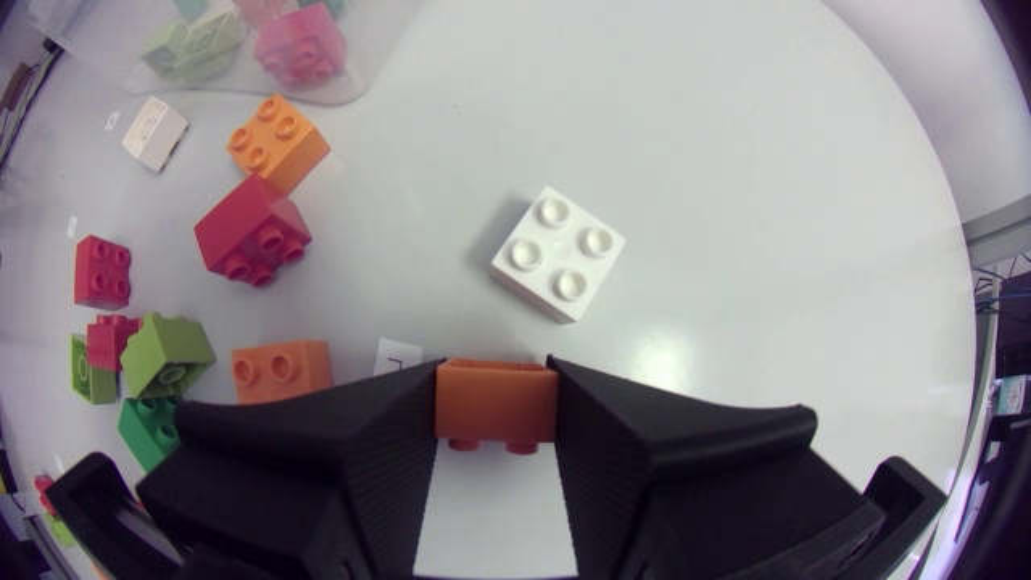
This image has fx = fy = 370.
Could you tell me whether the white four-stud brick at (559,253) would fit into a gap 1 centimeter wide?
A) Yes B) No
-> B) No
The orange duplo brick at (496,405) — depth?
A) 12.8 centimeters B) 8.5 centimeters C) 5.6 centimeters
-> B) 8.5 centimeters
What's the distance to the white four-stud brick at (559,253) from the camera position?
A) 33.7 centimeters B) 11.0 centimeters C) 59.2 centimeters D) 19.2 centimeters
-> B) 11.0 centimeters
